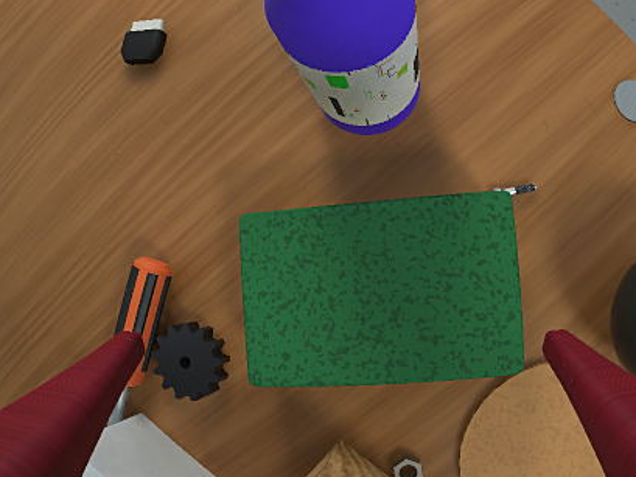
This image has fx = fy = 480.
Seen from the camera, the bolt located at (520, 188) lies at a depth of 0.20 m.
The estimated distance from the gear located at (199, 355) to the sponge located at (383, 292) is 0.10 m.
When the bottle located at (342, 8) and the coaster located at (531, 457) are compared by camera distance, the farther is the coaster.
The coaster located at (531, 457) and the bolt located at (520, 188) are 0.13 m apart.
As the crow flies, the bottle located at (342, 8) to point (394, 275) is 0.10 m.
